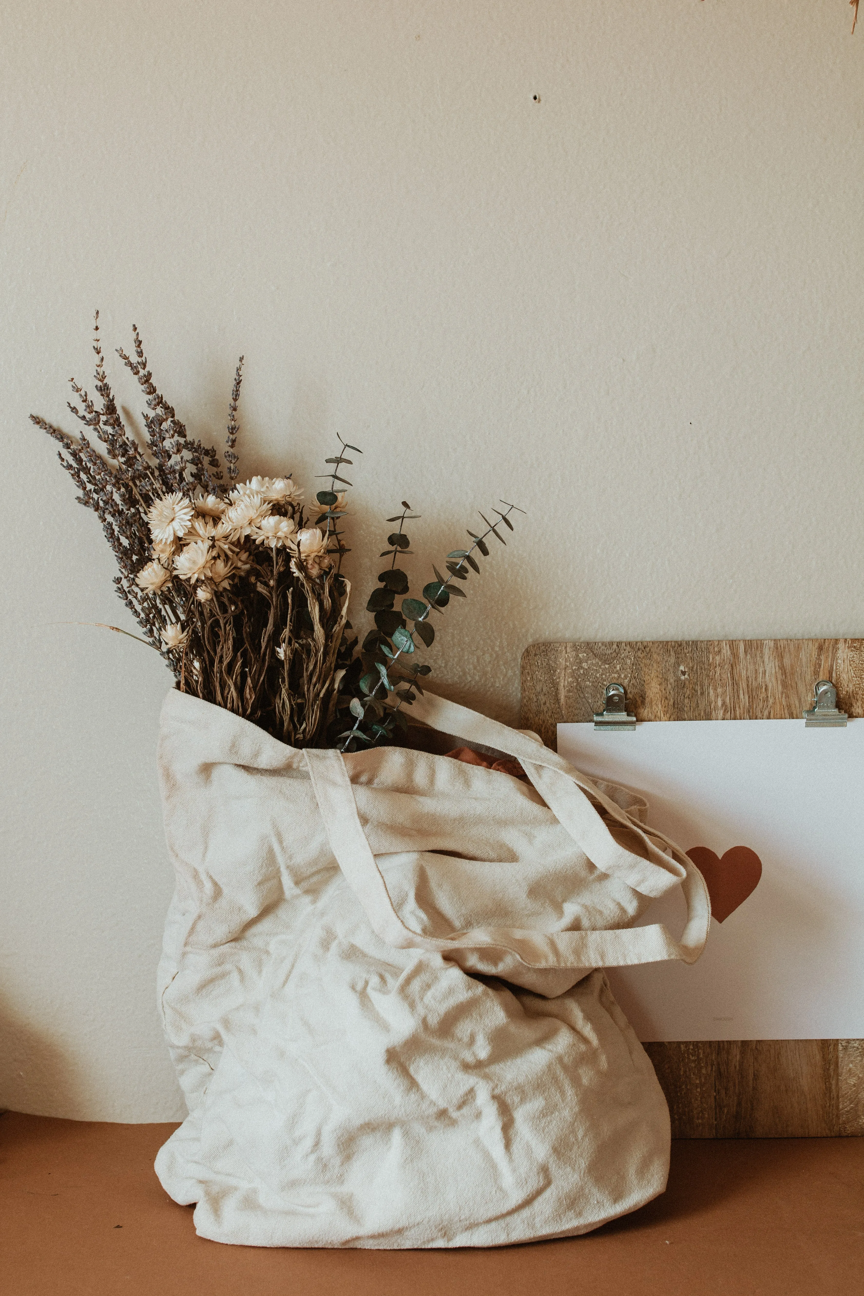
Question: Width of the dried flower bouquet please. Measure in centimeters. Number only.
Answer: 18.5

Question: depth from camera for the dried flower bouquet
Measure in centimeters. Number only.
Answer: 74.7

Question: Width across the canvas tote bag, please. Measure in centimeters. Number only.
Answer: 36.8

